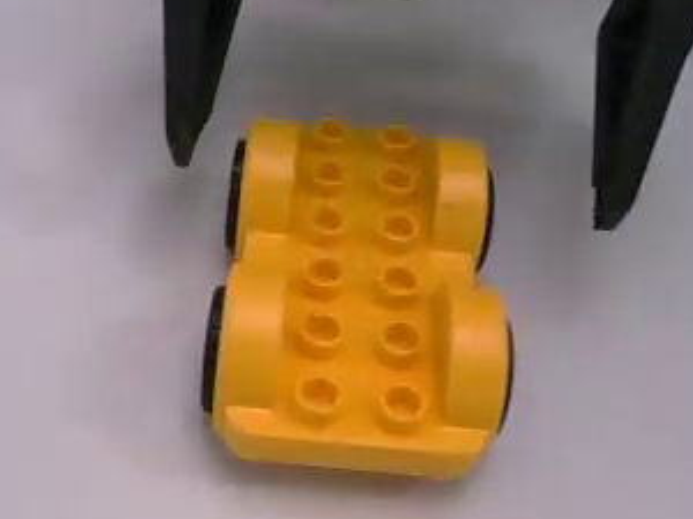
the yellow block @ (361,351) measured width ... 5.5 cm
camera-to-yellow block @ (361,351) distance ... 18.3 cm
